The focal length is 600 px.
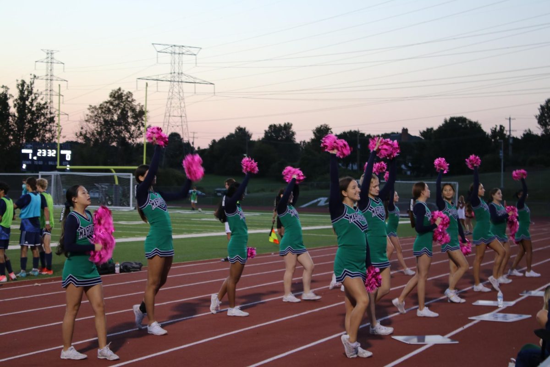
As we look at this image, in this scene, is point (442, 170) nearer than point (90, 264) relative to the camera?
No

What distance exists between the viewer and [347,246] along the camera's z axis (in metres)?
5.91

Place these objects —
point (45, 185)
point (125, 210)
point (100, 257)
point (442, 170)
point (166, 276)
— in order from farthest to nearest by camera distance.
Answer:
point (125, 210), point (45, 185), point (442, 170), point (166, 276), point (100, 257)

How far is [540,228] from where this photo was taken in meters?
31.0

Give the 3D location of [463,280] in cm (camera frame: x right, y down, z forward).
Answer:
(367, 188, 1177)

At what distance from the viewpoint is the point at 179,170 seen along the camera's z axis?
250ft

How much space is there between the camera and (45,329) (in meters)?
7.29

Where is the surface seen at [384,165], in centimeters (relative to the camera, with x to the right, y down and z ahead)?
(149, -24, 826)

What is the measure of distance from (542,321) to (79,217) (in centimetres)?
417

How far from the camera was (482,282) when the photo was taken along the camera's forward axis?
1141 cm

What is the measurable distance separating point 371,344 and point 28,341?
377cm

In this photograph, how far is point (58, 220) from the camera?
29812 mm

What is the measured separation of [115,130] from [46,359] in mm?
73767

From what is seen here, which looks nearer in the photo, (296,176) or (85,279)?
(85,279)

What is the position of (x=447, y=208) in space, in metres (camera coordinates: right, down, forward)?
(2.63, 0.38, 9.24)

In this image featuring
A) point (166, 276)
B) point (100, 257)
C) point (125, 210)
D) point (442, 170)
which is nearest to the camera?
point (100, 257)

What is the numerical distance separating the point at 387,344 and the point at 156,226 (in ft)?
9.50

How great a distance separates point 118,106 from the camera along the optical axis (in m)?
77.2

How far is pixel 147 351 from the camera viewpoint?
623 cm

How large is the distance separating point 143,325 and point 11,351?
1.67 metres

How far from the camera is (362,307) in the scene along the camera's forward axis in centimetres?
564

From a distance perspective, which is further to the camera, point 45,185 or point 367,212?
point 45,185

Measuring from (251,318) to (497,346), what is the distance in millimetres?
3038
